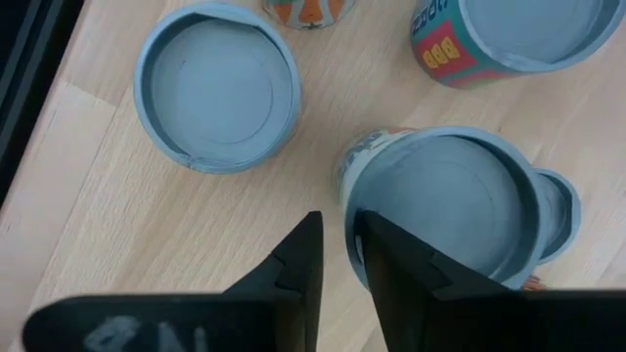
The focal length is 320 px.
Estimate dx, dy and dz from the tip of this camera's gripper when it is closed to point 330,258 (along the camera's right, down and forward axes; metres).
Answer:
(0.000, 0.032, 0.079)

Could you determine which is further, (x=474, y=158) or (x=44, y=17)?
(x=44, y=17)

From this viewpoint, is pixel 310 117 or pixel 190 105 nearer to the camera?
pixel 190 105

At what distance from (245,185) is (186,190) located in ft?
0.114

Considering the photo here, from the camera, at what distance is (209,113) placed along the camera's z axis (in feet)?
0.401

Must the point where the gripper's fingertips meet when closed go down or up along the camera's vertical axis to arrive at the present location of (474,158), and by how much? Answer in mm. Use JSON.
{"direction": "up", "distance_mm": 24}

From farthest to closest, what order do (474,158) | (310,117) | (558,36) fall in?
(310,117) > (558,36) > (474,158)

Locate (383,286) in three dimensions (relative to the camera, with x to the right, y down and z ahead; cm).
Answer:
(1.9, 3.0, 8.4)

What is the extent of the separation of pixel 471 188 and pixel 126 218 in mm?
182

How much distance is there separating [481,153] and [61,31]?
27.3cm

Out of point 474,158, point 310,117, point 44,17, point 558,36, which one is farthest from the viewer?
point 44,17

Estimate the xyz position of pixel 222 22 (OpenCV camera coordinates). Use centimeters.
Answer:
(-3.4, -5.8, 11.8)

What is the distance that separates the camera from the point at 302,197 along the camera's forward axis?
183mm

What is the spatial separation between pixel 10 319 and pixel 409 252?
0.321 meters

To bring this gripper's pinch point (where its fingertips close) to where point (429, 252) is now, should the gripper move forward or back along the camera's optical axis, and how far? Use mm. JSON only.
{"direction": "back", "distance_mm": 36}

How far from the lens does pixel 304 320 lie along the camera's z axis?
6.3 cm

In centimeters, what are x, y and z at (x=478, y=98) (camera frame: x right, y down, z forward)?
(9.5, -4.3, 17.7)

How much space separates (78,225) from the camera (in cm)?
18.3

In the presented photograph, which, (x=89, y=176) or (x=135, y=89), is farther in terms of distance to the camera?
(x=89, y=176)

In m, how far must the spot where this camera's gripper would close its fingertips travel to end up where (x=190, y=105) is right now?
0.075

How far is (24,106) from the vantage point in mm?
220

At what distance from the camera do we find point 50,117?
225 millimetres

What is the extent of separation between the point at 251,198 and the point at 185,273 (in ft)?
0.201

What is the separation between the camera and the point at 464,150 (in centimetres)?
10.1

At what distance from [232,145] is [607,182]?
271mm

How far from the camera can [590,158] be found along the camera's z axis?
22.6 centimetres

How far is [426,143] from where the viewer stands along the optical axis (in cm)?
10.1
